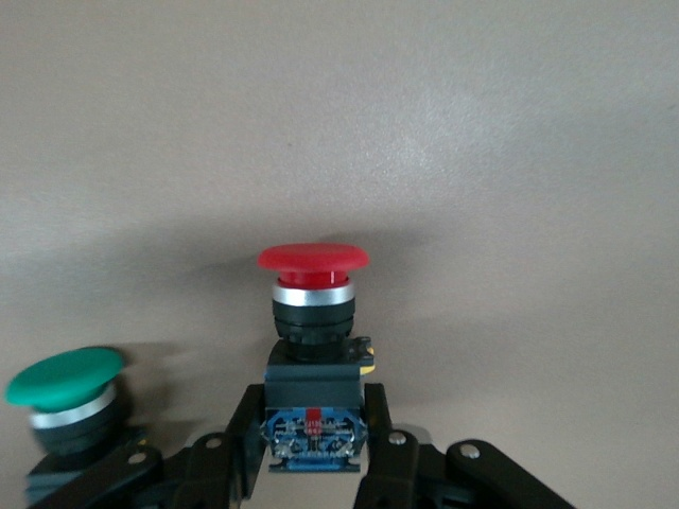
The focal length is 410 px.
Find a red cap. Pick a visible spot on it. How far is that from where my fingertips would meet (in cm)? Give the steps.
Where the fingertips would meet: at (314, 405), depth ≈ 16.4 cm
Red cap: at (319, 265), depth ≈ 14.1 cm
Forward = object depth − fingertip depth = 14.1 − 16.4 = -2.3 cm
Right of the fingertips ≈ 0.3 cm
Down from the fingertips ≈ -5.7 cm
Straight-line distance = √(forward² + right² + down²) = √((-2.3)² + 0.3² + (-5.7)²) = 6.2 cm
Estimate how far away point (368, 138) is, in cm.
16.5
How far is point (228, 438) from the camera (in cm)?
11.9
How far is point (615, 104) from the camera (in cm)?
16.5
